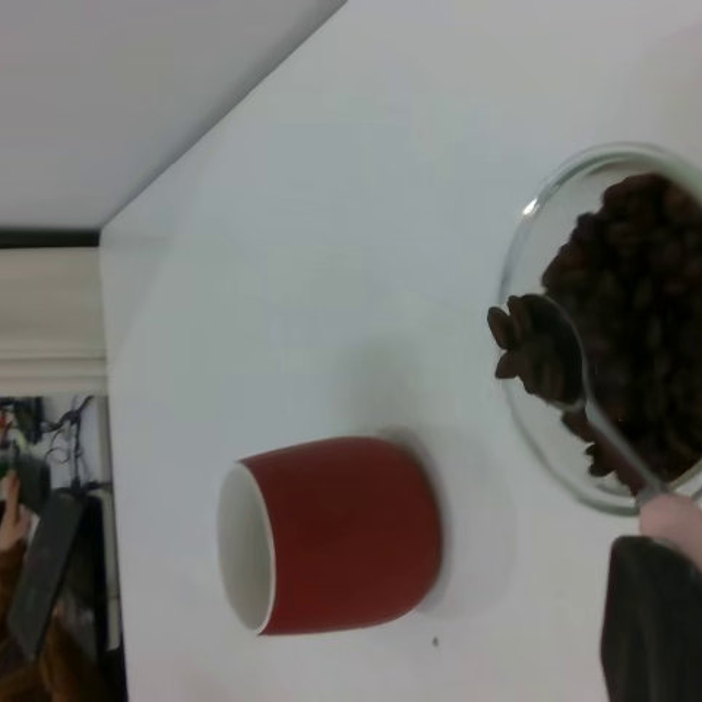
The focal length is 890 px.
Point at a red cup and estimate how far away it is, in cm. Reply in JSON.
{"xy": [329, 534], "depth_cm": 39.1}
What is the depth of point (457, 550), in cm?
41.2
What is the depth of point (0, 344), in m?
1.021
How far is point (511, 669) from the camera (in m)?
0.381
